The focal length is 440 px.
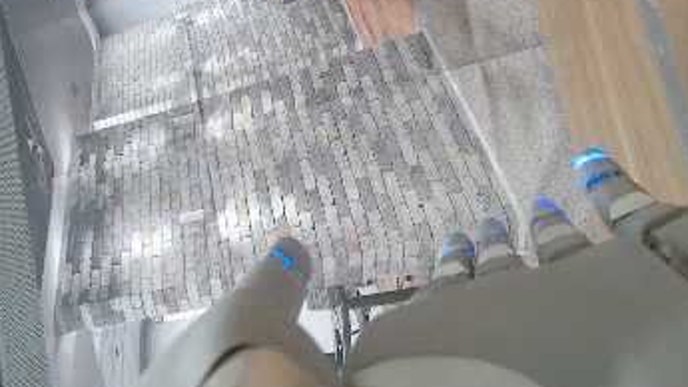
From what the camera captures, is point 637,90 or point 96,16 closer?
point 637,90

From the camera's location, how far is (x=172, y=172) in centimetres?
67.6

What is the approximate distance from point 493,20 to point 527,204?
210mm

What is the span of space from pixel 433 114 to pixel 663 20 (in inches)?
13.55

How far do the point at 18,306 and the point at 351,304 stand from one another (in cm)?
133.1

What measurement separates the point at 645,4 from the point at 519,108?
0.292m

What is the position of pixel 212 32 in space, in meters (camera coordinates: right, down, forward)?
(-0.189, -0.217, 0.649)

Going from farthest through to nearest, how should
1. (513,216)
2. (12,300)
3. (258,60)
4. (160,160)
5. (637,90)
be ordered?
(12,300) > (160,160) > (258,60) > (513,216) > (637,90)

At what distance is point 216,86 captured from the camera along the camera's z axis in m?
0.651

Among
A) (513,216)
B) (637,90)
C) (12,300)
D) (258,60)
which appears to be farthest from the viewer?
(12,300)

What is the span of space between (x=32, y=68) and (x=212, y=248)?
0.422 m

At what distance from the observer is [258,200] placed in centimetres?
63.4

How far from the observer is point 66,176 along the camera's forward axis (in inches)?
29.08

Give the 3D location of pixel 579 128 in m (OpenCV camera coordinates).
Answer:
(0.232, -0.059, 0.413)

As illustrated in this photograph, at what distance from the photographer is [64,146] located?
29.09 inches

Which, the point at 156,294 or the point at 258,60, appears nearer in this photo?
the point at 258,60

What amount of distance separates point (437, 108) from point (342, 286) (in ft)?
0.816

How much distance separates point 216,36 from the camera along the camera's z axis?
2.125 ft

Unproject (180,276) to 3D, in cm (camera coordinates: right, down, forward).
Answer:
(-23.4, 10.8, 67.7)

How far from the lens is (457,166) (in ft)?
1.788

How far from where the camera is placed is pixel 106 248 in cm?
71.6

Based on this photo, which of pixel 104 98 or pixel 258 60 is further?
pixel 104 98

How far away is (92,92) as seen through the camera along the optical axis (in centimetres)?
72.1
